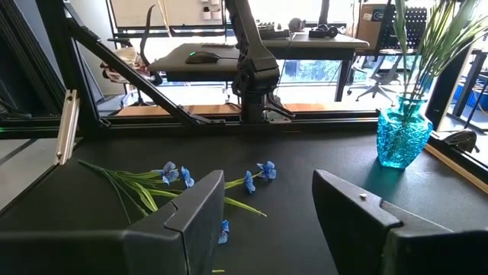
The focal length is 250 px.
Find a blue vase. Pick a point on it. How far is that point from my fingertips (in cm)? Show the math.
Where the fingertips would meet: at (272, 179), depth ≈ 10.9 cm
Blue vase: at (404, 125), depth ≈ 40.3 cm
Ahead = object depth - fingertip depth = 40.3 - 10.9 = 29.4 cm
Right of the fingertips ≈ 24.5 cm
Down from the fingertips ≈ -3.8 cm
Straight-line distance = √(ahead² + right² + down²) = √(29.4² + 24.5² + (-3.8)²) = 38.5 cm
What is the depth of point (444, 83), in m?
2.030
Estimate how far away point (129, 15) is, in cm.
282.7
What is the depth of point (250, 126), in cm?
56.2
